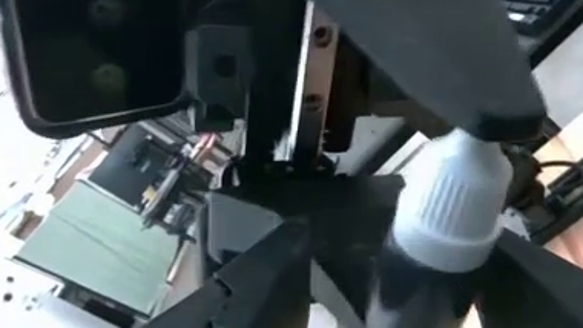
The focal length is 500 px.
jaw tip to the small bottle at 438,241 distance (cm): 3
